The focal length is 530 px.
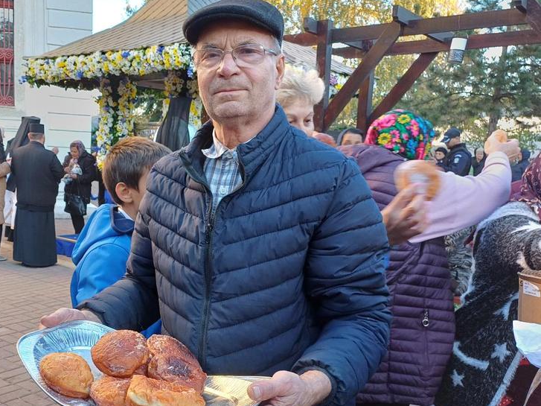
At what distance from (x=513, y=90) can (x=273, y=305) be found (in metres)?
17.6

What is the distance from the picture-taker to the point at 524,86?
16.4m

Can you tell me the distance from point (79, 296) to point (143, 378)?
3.12ft

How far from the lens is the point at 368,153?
2.29 meters

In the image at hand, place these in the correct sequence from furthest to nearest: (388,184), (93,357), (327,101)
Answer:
(327,101) → (388,184) → (93,357)

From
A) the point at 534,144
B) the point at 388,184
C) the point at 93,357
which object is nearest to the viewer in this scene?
the point at 93,357

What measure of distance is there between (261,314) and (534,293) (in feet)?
3.75

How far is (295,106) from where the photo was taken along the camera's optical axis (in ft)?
8.85

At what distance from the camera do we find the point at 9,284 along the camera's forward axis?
7068mm

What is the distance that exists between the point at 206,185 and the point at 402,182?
2.89 feet

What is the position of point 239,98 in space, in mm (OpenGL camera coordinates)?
(-84, 288, -1476)

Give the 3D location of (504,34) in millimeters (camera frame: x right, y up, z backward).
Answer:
(3394, 2434, -7752)

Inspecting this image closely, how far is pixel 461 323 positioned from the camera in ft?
7.77

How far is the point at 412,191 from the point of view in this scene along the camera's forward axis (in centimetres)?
200

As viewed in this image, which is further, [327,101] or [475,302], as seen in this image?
[327,101]

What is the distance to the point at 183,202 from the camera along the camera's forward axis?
156 centimetres

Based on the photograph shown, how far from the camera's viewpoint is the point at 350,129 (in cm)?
515

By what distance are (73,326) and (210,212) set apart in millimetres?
499

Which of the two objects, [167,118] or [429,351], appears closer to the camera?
[429,351]

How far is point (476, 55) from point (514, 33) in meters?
10.5

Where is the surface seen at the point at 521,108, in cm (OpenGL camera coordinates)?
(781, 294, -1665)

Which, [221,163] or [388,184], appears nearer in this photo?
[221,163]

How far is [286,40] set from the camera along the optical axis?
883 centimetres
